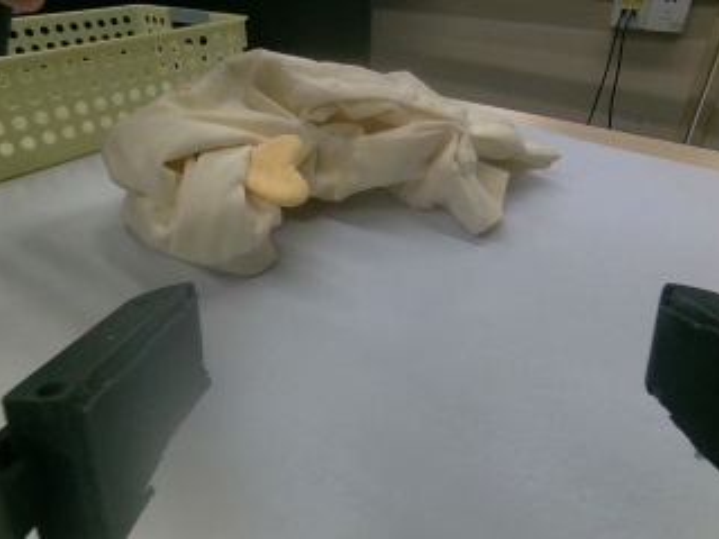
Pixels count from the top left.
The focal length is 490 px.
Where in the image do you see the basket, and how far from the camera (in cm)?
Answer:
(39, 90), 36.1 centimetres
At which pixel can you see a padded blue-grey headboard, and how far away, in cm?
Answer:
There isn't a padded blue-grey headboard in this view.
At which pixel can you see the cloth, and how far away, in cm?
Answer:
(331, 135), 28.8 centimetres
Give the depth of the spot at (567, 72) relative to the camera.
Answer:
Around 135.7 centimetres.
